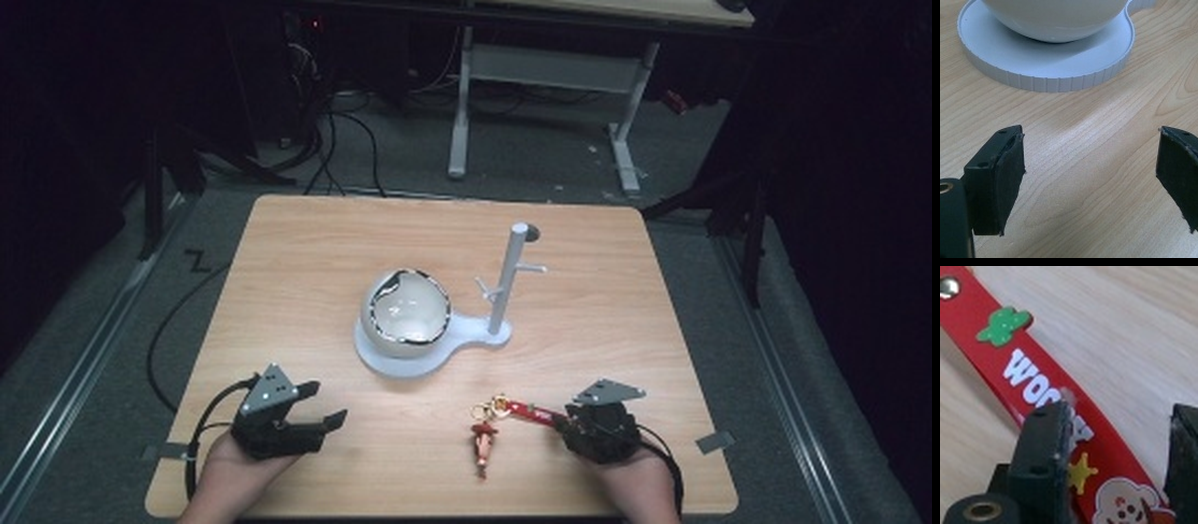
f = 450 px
- Find the distance between pixel <945, 306> and pixel <963, 466>.
(A) 0.025m (B) 0.042m (C) 0.015m
- B
- Find the distance between pixel <1024, 371> and the red strap seen at <1045, 362>.
- 0.005m
- Find the distance between pixel <1072, 292> and pixel <1053, 266>.
- 0.011m
- Find the distance between pixel <1053, 269> and pixel <1018, 408>.
(A) 0.063m (B) 0.133m
- A
- Would pixel <1018, 408> be farther from the viewpoint than pixel <1053, 266>?
(A) No (B) Yes
- A
